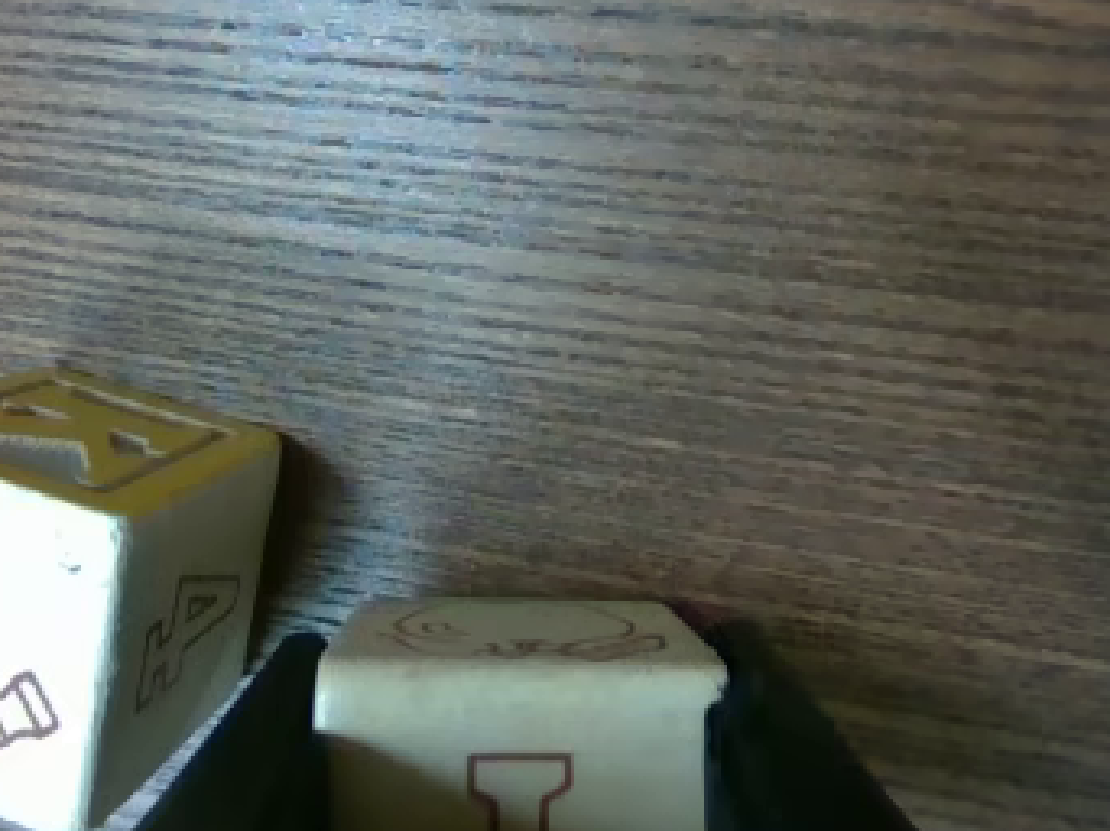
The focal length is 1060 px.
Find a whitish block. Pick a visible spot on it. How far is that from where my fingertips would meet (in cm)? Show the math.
Where the fingertips would meet: at (513, 690), depth ≈ 9.5 cm
Whitish block: at (504, 706), depth ≈ 7.6 cm
Forward = object depth - fingertip depth = 7.6 - 9.5 = -1.9 cm
Right of the fingertips ≈ 0.0 cm
Down from the fingertips ≈ -0.6 cm
Straight-line distance = √(forward² + right² + down²) = √((-1.9)² + 0.0² + (-0.6)²) = 2.0 cm
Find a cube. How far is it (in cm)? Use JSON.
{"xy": [50, 498], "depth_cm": 8.5}
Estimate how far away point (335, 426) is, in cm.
11.1
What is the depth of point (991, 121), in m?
0.09
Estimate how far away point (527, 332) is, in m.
0.10
